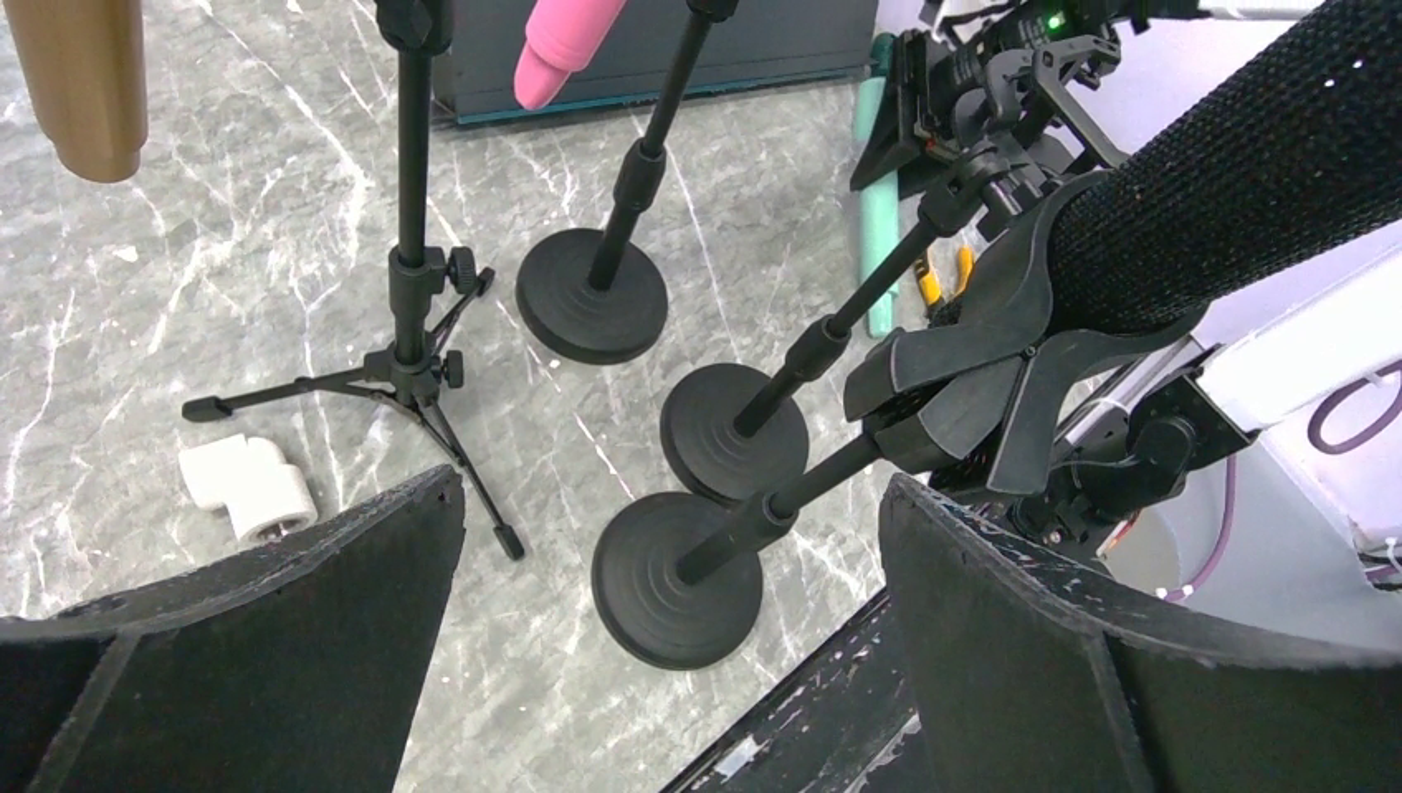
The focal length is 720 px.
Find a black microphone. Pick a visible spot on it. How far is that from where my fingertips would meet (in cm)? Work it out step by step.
Where the fingertips would meet: pixel (669, 485), depth ≈ 14.9 cm
Black microphone: pixel (1263, 180), depth ≈ 12.8 cm
Forward = object depth − fingertip depth = 12.8 − 14.9 = -2.1 cm
Right of the fingertips ≈ 10.9 cm
Down from the fingertips ≈ -5.7 cm
Distance = √(forward² + right² + down²) = √((-2.1)² + 10.9² + (-5.7)²) = 12.5 cm
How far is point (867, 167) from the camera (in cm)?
60.2
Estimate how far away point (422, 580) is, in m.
0.126
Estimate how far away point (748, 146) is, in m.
0.657
